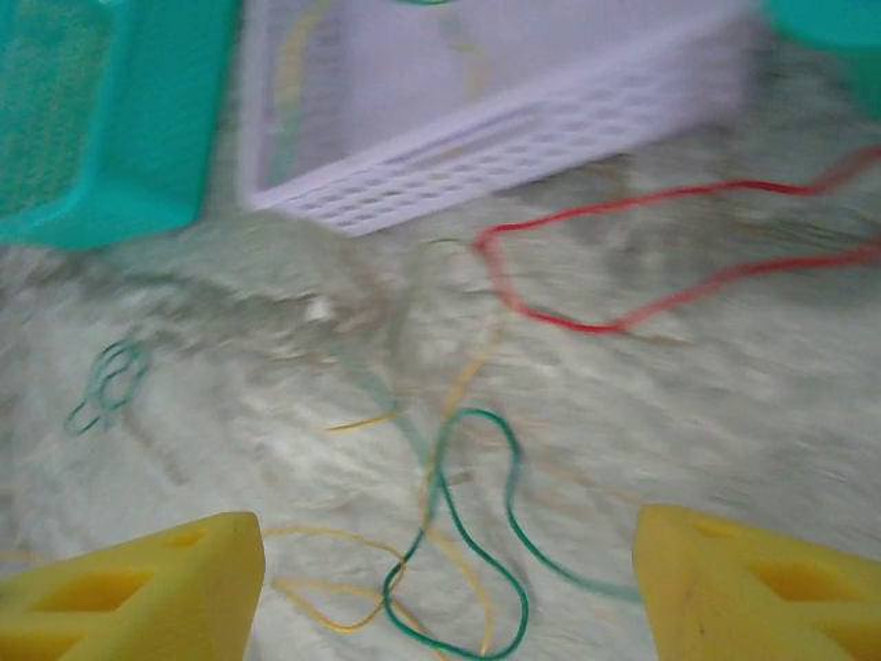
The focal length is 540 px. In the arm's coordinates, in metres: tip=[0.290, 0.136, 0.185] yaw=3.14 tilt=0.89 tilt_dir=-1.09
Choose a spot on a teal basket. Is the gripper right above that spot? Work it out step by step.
Teal basket: pixel (112, 83)
Where the gripper would land: (643, 513)
Error right in the picture ≈ -0.278 m
Error up in the picture ≈ 0.275 m
Picture right, in the arm's axes = (cos(yaw), sin(yaw)) = (cos(3.14), sin(3.14)) = (-1.000, 0.002)
Picture up, in the arm's axes = (-sin(yaw), cos(yaw)) = (-0.002, -1.000)
Move = error right × picture right + error up × picture up = -0.278 × (-1.000, 0.002) + 0.275 × (-0.002, -1.000) = (0.277, -0.276) m
Goal = tip + move = (0.290, 0.136) + (0.277, -0.276) = (0.567, -0.140) m
Distance to move = √(0.277² + (-0.276)²) = 0.391 m
Lined up (within 0.02 m)? 0.391 ≥ 0.02, so no
